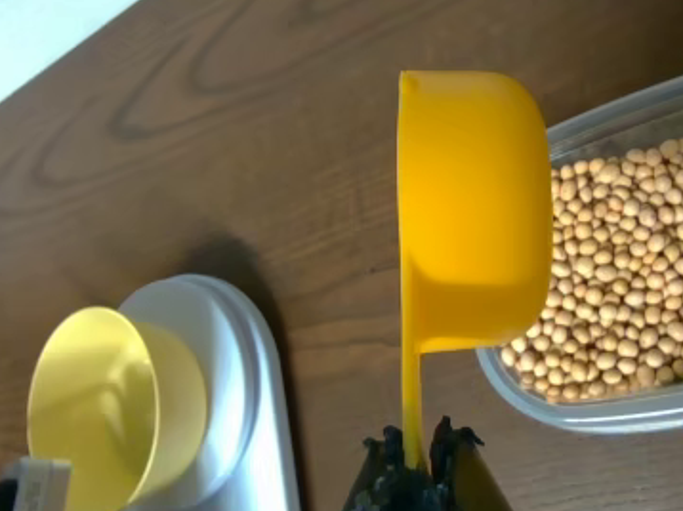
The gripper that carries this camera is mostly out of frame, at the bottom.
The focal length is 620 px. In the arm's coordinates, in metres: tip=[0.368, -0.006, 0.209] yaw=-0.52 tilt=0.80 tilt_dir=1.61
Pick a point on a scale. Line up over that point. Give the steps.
Scale: at (229, 506)
Where the gripper would land: (634, 438)
Error right in the picture ≈ -0.227 m
Error up in the picture ≈ -0.045 m
Picture right, in the arm's axes = (cos(yaw), sin(yaw)) = (cos(-0.52), sin(-0.52)) = (0.868, -0.497)
Picture up, in the arm's axes = (-sin(yaw), cos(yaw)) = (0.497, 0.868)
Move = error right * picture right + error up * picture up = -0.227 * (0.868, -0.497) + (-0.045) * (0.497, 0.868) = (-0.219, 0.074) m
Target = tip + move = (0.368, -0.006) + (-0.219, 0.074) = (0.149, 0.068) m
Distance to move = sqrt((-0.219)^2 + 0.074^2) = 0.231 m
Already lined up (within 0.02 m)? 0.231 >= 0.02, so no
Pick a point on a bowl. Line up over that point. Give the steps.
Bowl: at (119, 389)
Where the gripper would land: (634, 438)
Error right in the picture ≈ -0.307 m
Error up in the picture ≈ 0.023 m
Picture right, in the arm's axes = (cos(yaw), sin(yaw)) = (cos(-0.52), sin(-0.52)) = (0.868, -0.497)
Picture up, in the arm's axes = (-sin(yaw), cos(yaw)) = (0.497, 0.868)
Move = error right * picture right + error up * picture up = -0.307 * (0.868, -0.497) + 0.023 * (0.497, 0.868) = (-0.255, 0.173) m
Target = tip + move = (0.368, -0.006) + (-0.255, 0.173) = (0.113, 0.167) m
Distance to move = sqrt((-0.255)^2 + 0.173^2) = 0.308 m
Already lined up (within 0.02 m)? 0.308 >= 0.02, so no
